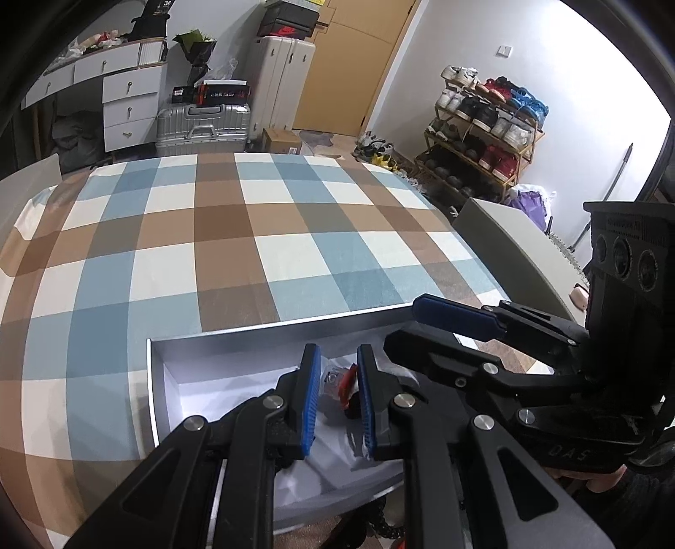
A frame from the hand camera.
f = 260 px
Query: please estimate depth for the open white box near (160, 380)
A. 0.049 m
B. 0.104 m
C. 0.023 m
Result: B.
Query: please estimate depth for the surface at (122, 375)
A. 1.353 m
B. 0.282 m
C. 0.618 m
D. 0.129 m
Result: D.
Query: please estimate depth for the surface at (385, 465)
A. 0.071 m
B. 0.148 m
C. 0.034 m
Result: B.
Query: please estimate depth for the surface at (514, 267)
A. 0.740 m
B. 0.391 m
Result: B.
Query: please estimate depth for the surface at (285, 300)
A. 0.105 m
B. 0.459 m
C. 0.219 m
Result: C.
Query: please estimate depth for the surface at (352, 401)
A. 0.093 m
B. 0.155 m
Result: B.
